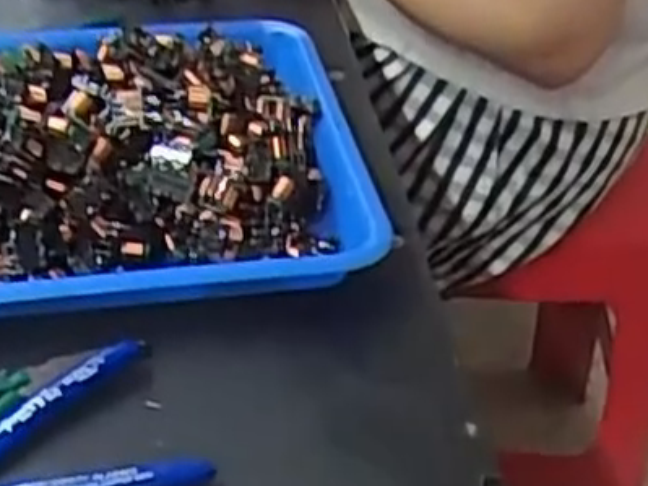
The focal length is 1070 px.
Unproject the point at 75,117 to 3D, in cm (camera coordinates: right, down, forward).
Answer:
(-11.2, -5.7, 47.9)

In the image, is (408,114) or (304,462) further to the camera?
(408,114)

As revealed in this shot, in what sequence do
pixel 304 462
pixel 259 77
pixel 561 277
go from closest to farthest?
pixel 304 462 → pixel 259 77 → pixel 561 277

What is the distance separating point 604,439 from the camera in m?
1.064

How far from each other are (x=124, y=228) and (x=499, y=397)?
3.431ft

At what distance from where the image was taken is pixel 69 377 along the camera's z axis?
1.382 ft

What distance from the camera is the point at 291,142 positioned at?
1.646 ft

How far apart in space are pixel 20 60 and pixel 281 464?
0.779 ft

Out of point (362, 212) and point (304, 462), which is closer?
point (304, 462)

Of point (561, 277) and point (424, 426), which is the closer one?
point (424, 426)

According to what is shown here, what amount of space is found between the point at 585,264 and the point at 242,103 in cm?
48.5

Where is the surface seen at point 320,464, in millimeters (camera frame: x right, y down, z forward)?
(-1, 85, 410)

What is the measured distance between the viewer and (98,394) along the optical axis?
420mm

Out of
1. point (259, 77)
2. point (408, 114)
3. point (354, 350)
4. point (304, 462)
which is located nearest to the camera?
point (304, 462)

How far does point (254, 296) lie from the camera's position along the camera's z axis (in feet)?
1.601

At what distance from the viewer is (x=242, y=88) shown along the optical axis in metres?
0.559

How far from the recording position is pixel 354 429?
427mm

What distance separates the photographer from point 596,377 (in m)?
1.386

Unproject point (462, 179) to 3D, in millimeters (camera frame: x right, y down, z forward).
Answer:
(107, -49, 848)

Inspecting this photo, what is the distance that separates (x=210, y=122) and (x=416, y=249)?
11.8 cm

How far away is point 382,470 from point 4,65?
0.882 feet

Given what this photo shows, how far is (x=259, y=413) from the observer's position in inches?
16.78

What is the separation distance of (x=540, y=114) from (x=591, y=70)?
50mm
